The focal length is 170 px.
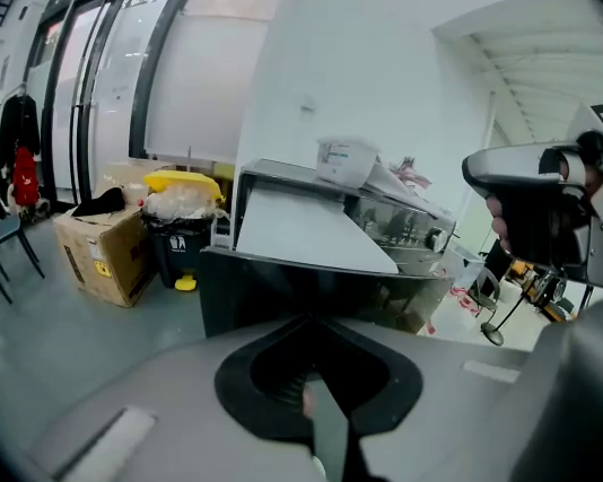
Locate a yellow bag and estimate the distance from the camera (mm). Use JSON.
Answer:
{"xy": [191, 181], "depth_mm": 691}

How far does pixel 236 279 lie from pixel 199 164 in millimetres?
1476

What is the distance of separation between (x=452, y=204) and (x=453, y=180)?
284mm

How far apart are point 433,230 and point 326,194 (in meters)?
0.300

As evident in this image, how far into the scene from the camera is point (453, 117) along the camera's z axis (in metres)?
0.972

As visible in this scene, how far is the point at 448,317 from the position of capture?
2.620ft

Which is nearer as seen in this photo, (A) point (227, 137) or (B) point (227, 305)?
(B) point (227, 305)

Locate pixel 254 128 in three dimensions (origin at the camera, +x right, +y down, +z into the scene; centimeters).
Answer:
(-28.3, -66.3, 87.8)

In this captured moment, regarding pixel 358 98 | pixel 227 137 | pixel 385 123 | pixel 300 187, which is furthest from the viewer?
pixel 227 137

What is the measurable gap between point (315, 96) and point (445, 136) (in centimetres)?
118.9

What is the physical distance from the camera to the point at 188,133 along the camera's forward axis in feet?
3.433

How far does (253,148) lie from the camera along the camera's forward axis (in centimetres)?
93.8

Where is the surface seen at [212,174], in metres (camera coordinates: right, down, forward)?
(-0.727, -0.537, 1.256)

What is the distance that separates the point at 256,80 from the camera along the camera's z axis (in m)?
0.737

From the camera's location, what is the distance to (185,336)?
713mm

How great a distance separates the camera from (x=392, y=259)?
0.361m

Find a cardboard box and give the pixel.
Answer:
(105, 250)

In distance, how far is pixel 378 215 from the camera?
303 mm

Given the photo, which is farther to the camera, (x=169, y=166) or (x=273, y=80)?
(x=169, y=166)
